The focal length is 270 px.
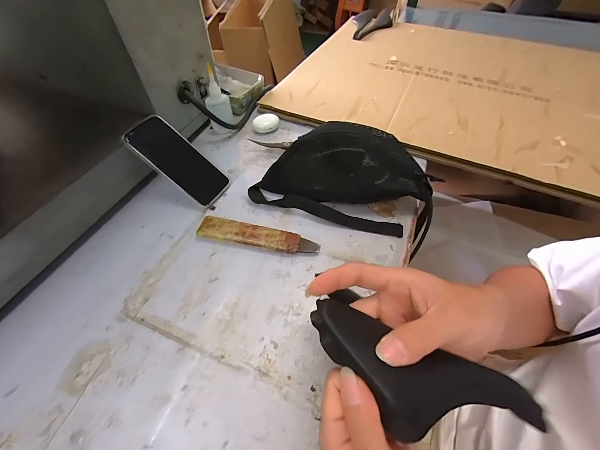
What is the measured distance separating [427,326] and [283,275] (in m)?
0.220

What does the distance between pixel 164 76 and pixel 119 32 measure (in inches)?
3.61

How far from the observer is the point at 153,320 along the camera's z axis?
1.135 feet

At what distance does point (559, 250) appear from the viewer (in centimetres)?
35.3

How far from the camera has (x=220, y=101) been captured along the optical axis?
1.740 feet

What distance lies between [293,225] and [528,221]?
77.3 centimetres

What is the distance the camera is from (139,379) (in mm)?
306

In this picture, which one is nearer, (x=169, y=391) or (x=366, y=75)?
(x=169, y=391)

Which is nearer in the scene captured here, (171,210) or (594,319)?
(594,319)

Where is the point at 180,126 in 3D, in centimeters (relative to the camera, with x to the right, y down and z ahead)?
(-23.1, -19.0, 51.6)

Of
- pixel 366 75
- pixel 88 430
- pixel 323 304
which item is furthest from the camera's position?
pixel 366 75

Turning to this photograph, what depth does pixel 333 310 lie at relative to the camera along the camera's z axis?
0.709 feet

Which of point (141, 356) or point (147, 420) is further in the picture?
point (141, 356)

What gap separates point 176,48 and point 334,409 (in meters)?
0.561

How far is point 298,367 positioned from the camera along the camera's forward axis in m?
0.316

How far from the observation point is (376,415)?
0.184 meters

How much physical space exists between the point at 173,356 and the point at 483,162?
0.584m

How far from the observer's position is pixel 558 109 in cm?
60.7

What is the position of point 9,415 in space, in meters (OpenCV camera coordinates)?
(-0.308, 0.202, 0.282)

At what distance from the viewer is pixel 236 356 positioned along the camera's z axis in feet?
1.054

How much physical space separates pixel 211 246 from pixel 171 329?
0.414ft

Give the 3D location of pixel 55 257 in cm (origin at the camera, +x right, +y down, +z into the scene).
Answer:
(-33.8, 4.5, 36.9)

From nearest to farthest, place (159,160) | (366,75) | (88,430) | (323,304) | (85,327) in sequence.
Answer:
(323,304), (88,430), (85,327), (159,160), (366,75)
